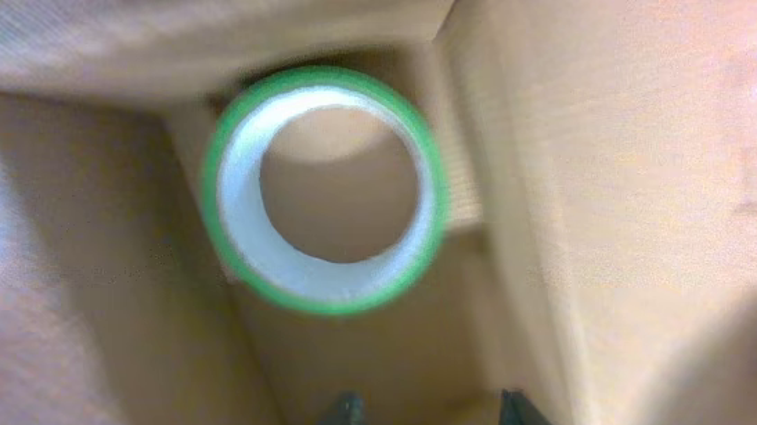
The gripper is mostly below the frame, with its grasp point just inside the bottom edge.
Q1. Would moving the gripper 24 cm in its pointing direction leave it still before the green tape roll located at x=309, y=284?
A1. no

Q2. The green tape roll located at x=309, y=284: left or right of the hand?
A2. left

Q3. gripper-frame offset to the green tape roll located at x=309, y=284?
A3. left by 5.5 cm, down by 2.6 cm and forward by 10.2 cm

